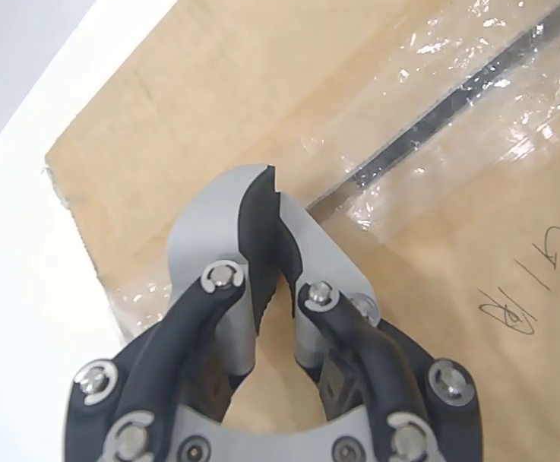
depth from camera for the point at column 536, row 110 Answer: I'd estimate 0.107m.
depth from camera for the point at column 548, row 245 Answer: I'd estimate 0.107m.
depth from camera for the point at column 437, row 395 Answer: I'd estimate 0.076m.
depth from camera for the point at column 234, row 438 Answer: I'd estimate 0.066m.
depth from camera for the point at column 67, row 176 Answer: I'd estimate 0.186m.
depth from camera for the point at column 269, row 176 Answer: I'd estimate 0.113m.
